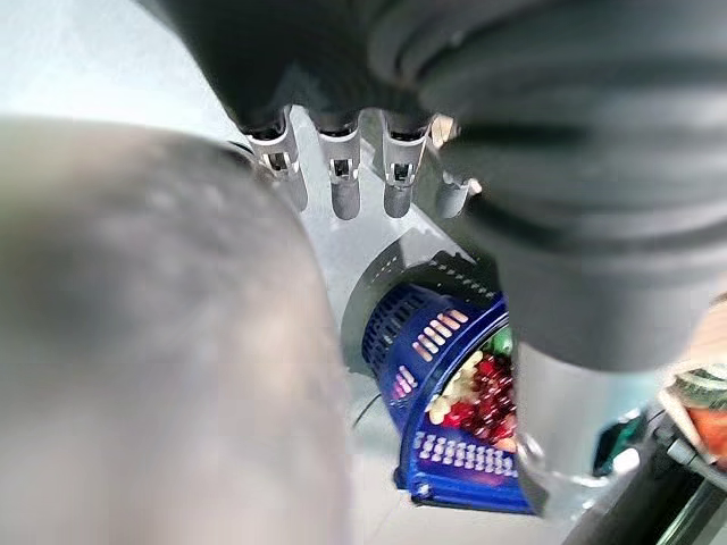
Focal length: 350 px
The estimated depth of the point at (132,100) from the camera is 0.53 meters.
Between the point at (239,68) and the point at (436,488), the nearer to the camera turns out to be the point at (239,68).
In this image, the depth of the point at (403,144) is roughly 0.13 meters.
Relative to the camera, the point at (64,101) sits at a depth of 0.51 meters.
